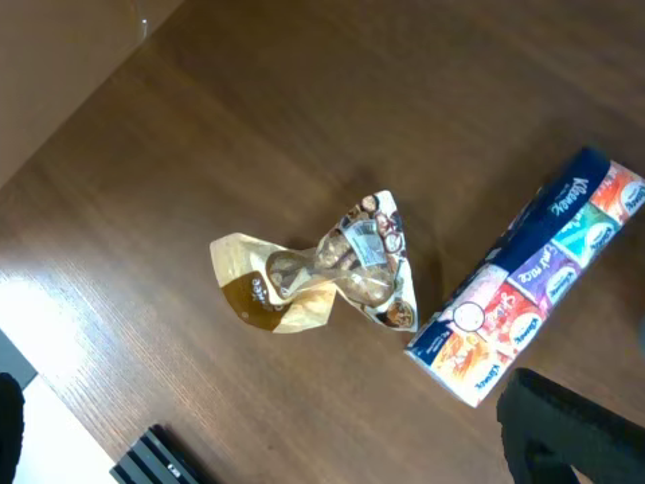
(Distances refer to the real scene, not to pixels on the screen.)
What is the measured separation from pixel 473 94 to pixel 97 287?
0.50 metres

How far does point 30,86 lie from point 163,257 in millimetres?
248

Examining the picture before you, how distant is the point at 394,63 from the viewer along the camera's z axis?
540 mm

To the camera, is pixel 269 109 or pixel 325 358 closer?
pixel 325 358

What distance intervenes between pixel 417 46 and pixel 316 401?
1.420 feet

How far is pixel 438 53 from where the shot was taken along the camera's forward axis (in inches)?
21.30

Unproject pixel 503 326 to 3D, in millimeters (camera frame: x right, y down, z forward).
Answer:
(163, 76, 411)

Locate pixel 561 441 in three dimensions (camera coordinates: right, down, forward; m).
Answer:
(0.037, 0.032, 0.072)

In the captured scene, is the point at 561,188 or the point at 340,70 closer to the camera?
the point at 561,188

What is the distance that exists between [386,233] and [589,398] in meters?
0.26

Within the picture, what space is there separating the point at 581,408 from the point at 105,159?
0.57 metres

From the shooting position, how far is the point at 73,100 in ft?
1.74

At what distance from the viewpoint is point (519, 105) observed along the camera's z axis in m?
0.52

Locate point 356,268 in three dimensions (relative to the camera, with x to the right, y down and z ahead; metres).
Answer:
(0.033, 0.026, 0.440)

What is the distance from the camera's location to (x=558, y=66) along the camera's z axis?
53.0 centimetres

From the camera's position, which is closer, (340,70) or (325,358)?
(325,358)

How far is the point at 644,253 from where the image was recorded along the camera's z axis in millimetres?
481

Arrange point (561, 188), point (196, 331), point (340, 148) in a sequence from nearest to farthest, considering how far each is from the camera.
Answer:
point (561, 188), point (196, 331), point (340, 148)

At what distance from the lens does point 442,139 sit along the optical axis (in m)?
0.52

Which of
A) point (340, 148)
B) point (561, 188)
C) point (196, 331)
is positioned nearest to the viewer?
point (561, 188)

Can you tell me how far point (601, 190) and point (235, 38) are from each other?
45.0 centimetres

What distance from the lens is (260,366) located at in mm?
470

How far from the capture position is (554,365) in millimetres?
460
